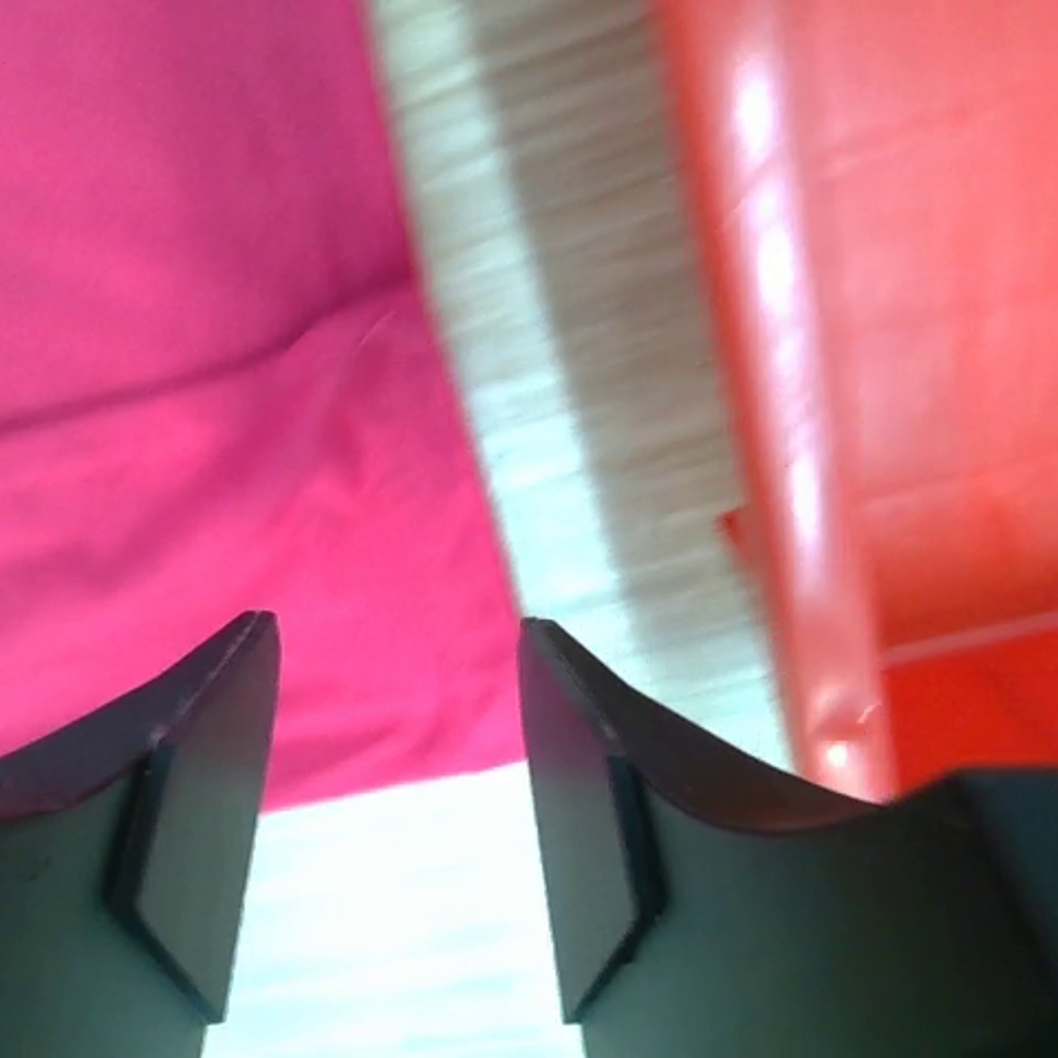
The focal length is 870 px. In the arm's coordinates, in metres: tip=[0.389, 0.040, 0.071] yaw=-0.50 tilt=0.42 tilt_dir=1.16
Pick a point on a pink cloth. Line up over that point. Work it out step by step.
Pink cloth: pixel (76, 384)
Spot straight below the gripper: (408, 498)
Offset right in the picture ≈ -0.073 m
Offset up in the picture ≈ 0.026 m
Picture right, in the arm's axes = (cos(yaw), sin(yaw)) = (cos(-0.50), sin(-0.50)) = (0.878, -0.479)
Picture up, in the arm's axes = (-sin(yaw), cos(yaw)) = (0.479, 0.878)
Move = offset right × picture right + offset up × picture up = -0.073 × (0.878, -0.479) + 0.026 × (0.479, 0.878) = (-0.052, 0.058) m
New position = tip + move = (0.389, 0.040) + (-0.052, 0.058) = (0.337, 0.098) m
Distance to move = √((-0.052)² + 0.058²) = 0.078 m
Lined up before the move (within 0.02 m)? 0.078 ≥ 0.02, so no
